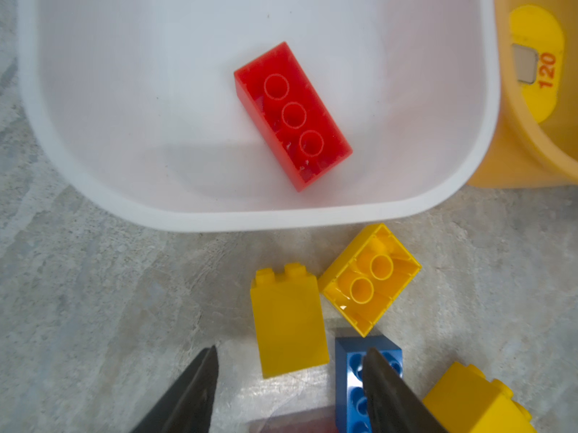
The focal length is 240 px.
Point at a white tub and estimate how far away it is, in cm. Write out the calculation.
Location: (211, 224)
Edge pixels: (26, 116), (497, 116)
Size in pixels = 497 - 26 = 471 px
Physical size: about 15.8 cm
Depth = focal length * physical size / size in pixels = 240 * 15.8 / 471 = 8.1 cm
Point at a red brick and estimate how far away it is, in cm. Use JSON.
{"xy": [292, 116], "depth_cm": 12.8}
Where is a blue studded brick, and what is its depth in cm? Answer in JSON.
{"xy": [349, 374], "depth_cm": 12.7}
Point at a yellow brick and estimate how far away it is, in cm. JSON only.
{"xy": [288, 326], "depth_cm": 11.2}
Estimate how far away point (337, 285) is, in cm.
12.8
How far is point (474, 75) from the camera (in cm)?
9.7
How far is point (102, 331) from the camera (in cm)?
13.1
